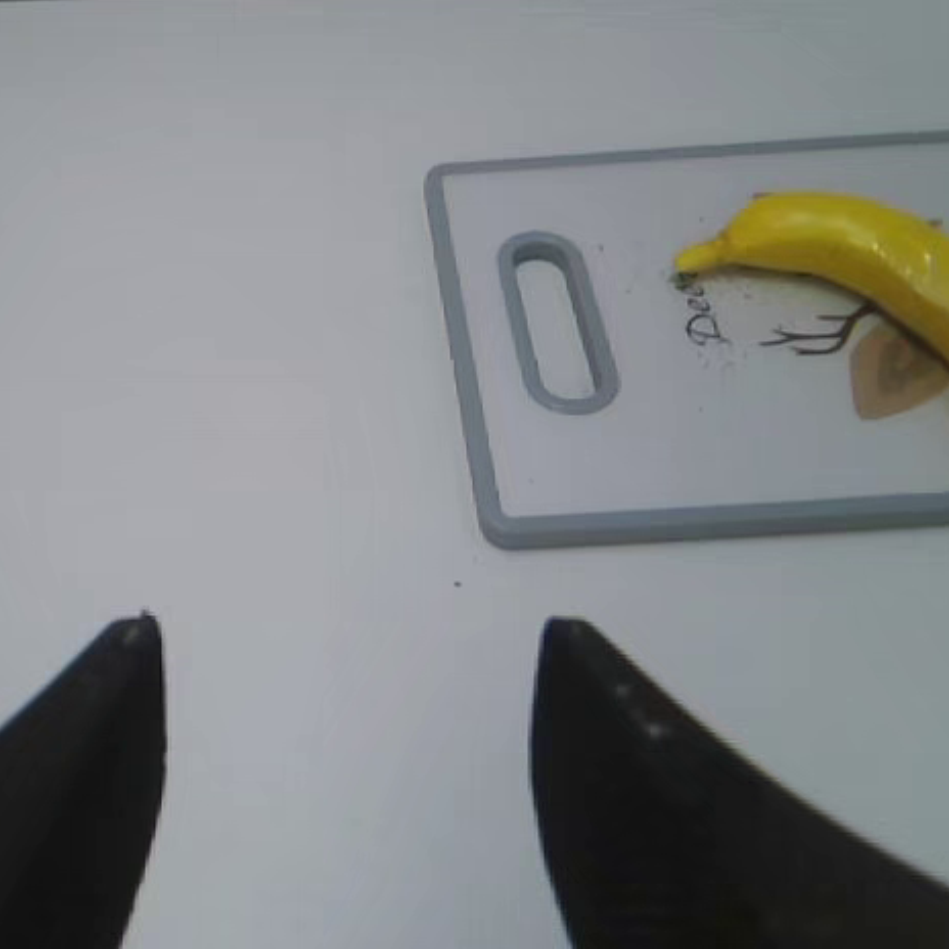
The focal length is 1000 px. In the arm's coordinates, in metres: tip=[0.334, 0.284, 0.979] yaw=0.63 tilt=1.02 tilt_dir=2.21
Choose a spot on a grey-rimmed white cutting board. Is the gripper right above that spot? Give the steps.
Grey-rimmed white cutting board: at (489, 416)
Where the gripper would land: below the picture
Error right in the picture ~ 0.060 m
Error up in the picture ~ 0.214 m
Picture right, in the arm's axes = (cos(yaw), sin(yaw)) = (cos(0.63), sin(0.63)) = (0.808, 0.589)
Picture up, in the arm's axes = (-sin(yaw), cos(yaw)) = (-0.589, 0.808)
Move = error right * picture right + error up * picture up = 0.060 * (0.808, 0.589) + 0.214 * (-0.589, 0.808) = (-0.078, 0.208) m
Target = tip + move = (0.334, 0.284) + (-0.078, 0.208) = (0.256, 0.492) m
Distance to move = sqrt((-0.078)**2 + 0.208**2) = 0.222 m
Lined up (within 0.02 m)? 0.222 >= 0.02, so no
